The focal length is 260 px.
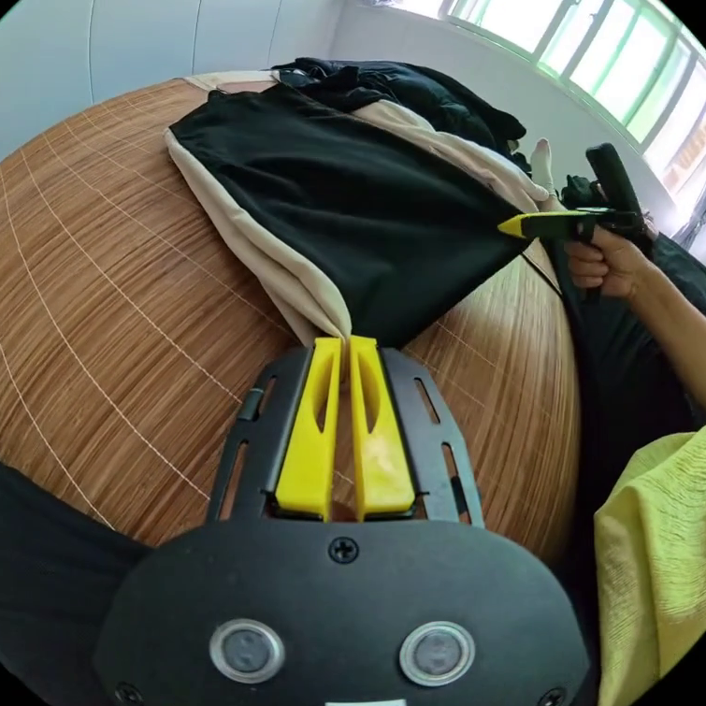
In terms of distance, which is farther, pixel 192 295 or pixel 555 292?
pixel 555 292

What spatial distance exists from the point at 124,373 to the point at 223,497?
0.608 ft

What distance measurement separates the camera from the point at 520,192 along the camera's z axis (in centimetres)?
52.6

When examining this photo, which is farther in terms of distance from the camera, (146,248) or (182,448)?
(146,248)

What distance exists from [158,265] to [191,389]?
0.459 feet

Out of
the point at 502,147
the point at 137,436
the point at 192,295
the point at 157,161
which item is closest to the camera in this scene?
the point at 137,436

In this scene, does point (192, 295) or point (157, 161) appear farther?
point (157, 161)

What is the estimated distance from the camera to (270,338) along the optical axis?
224mm

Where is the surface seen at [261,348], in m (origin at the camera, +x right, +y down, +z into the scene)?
(-0.078, -0.004, 0.217)

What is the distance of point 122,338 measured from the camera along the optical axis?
0.175 metres

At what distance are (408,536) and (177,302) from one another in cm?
24.9

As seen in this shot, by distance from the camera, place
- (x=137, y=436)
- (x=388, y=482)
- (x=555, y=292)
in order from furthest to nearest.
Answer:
(x=555, y=292) → (x=137, y=436) → (x=388, y=482)

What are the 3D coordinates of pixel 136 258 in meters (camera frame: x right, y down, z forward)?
(-0.227, -0.097, 0.208)

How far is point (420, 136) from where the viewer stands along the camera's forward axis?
48.9 centimetres

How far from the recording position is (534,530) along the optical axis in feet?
0.753

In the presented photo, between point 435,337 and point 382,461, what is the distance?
0.767ft

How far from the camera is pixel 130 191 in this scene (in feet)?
0.791

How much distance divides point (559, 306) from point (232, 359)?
1.873 ft

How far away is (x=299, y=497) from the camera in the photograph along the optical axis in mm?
63

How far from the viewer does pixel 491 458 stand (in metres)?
0.247

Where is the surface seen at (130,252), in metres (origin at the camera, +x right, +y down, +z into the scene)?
(-0.239, -0.107, 0.209)

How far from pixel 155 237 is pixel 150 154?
24.8cm

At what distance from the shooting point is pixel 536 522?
234 millimetres
